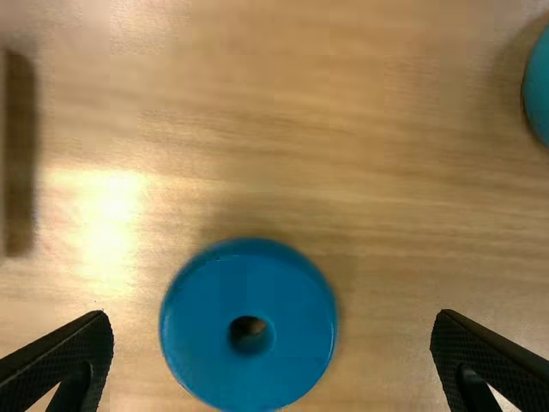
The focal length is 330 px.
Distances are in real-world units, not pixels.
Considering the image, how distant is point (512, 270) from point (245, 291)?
112 millimetres

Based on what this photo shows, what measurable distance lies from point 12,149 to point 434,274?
175mm

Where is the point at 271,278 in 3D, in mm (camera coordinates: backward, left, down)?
(-116, -1, 25)

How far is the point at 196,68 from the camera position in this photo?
0.124 metres

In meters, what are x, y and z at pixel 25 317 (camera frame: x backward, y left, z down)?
(-0.138, 0.102, 0.046)

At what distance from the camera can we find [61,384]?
8.3 centimetres

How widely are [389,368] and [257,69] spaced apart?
13.6 cm

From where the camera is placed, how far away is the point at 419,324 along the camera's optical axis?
0.462 feet

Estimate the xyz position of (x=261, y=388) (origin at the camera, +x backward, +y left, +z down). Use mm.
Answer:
(-122, 3, 67)

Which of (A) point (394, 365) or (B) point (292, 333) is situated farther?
(A) point (394, 365)

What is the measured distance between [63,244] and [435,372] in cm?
16.7

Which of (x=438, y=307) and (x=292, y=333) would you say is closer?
(x=292, y=333)

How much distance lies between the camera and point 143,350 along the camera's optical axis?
14.1 centimetres

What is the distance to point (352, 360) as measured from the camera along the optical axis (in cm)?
14.3

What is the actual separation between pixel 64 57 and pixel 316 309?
0.431 feet

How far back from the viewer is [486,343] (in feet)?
0.230

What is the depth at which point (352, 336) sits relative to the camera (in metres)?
0.141

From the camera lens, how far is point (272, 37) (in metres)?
0.123

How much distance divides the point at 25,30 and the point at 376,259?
0.160 metres

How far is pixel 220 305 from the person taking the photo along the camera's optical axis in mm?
117
